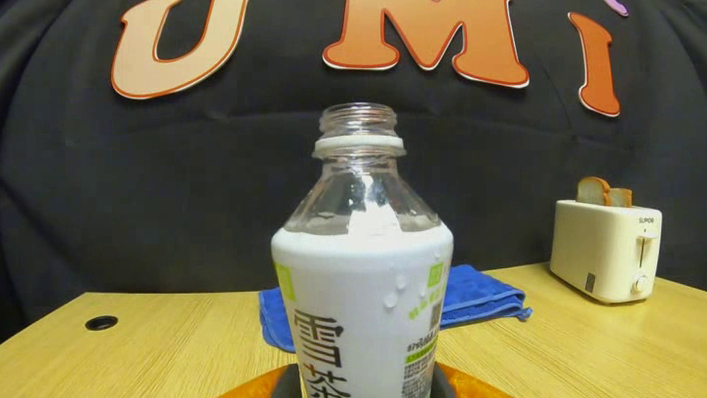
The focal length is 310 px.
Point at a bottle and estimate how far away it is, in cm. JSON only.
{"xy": [364, 239], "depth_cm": 5.2}
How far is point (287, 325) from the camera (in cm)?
19.0
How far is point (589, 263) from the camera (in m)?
0.213
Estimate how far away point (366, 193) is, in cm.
5.8
